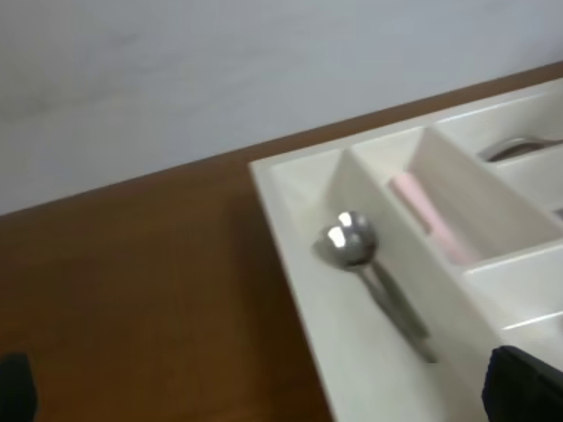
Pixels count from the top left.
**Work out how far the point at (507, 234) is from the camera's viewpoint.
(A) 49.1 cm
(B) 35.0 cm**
B

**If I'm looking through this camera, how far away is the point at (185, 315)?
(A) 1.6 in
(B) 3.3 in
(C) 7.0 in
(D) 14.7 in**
D

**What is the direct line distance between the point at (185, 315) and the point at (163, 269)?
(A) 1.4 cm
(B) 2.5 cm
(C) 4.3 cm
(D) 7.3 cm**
D

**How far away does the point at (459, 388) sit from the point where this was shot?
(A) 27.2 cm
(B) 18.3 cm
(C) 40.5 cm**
A

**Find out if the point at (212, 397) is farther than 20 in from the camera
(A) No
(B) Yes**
A

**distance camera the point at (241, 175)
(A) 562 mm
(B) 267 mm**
A

